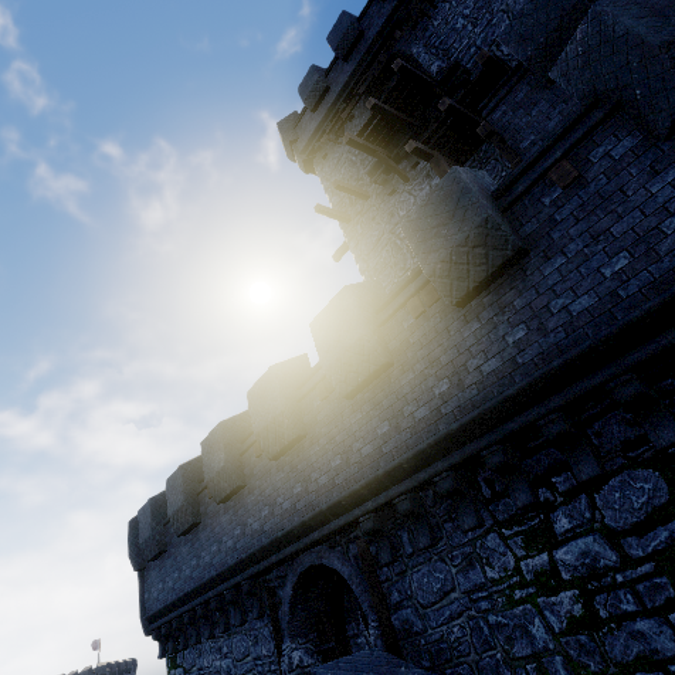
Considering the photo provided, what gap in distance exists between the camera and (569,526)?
6493mm

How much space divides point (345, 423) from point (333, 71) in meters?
16.9

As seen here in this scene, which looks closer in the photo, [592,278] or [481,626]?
[592,278]

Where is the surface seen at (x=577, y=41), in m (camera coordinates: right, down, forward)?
(3.21, -4.01, 6.18)

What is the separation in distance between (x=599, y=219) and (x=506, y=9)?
37.1 ft

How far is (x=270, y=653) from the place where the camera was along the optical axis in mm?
11202

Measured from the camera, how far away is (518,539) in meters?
6.99

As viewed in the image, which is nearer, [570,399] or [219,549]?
[570,399]

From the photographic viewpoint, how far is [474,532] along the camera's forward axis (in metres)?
7.51

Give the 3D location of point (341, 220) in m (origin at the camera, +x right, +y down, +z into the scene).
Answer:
(0.09, -4.71, 17.85)

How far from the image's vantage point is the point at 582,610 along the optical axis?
6.30m

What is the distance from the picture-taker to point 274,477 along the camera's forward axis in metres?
11.1

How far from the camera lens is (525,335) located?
6665 millimetres

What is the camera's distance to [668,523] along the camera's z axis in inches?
225

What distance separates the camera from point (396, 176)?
16.3 m

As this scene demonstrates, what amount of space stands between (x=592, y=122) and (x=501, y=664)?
7523 millimetres

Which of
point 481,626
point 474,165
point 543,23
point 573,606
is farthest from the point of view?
point 474,165

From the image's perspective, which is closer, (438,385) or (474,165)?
(438,385)

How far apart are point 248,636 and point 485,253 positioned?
11.1m

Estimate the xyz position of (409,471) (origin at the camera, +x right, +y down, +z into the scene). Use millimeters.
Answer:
(1174, 2244, 8094)

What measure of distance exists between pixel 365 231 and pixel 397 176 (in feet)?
7.64

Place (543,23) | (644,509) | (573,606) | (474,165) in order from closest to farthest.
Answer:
(644,509), (573,606), (543,23), (474,165)

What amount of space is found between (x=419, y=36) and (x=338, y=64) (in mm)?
4324
